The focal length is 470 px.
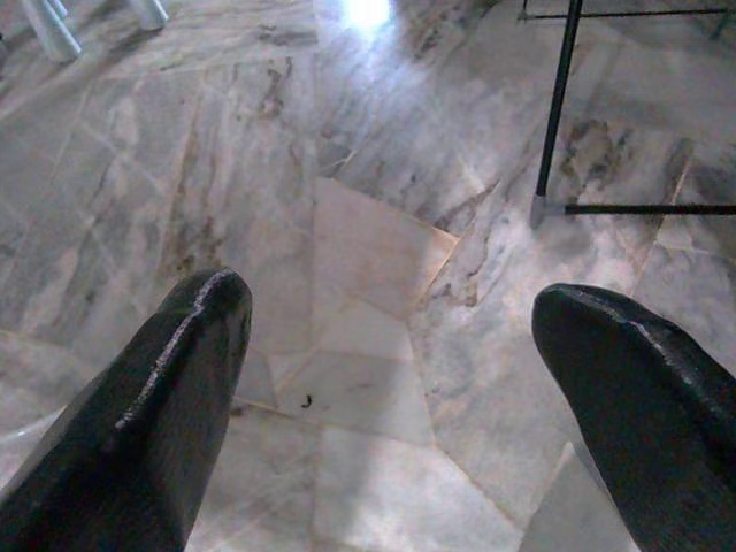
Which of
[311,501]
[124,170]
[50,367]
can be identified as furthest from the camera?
[124,170]

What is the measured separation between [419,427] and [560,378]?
635mm

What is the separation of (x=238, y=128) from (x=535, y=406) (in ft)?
2.764

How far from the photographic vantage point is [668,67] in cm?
107.3

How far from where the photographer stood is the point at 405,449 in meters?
0.682

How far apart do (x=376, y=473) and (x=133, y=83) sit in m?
1.106

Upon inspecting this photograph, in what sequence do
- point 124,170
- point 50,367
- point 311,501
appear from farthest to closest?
point 124,170 → point 50,367 → point 311,501

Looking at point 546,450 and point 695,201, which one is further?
point 695,201

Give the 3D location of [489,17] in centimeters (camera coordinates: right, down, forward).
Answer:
(30.6, -68.3, 122.6)

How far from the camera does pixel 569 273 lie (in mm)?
807

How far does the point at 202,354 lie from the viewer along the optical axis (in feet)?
0.241

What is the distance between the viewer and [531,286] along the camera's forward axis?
2.621 feet

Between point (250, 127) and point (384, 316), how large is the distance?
570 mm

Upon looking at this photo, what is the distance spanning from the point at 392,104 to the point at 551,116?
432mm

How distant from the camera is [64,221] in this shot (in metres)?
0.949

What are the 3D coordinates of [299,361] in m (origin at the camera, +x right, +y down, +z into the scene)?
(-0.119, 0.138, 0.761)

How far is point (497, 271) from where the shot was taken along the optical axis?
0.820 m

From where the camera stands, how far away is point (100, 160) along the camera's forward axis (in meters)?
1.035

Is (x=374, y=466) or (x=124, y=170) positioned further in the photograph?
(x=124, y=170)

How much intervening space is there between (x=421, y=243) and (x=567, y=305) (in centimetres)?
77.8

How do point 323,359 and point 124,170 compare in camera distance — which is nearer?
point 323,359

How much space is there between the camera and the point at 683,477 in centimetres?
6.3

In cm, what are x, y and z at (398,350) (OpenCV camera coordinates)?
(4.1, 11.9, 75.9)
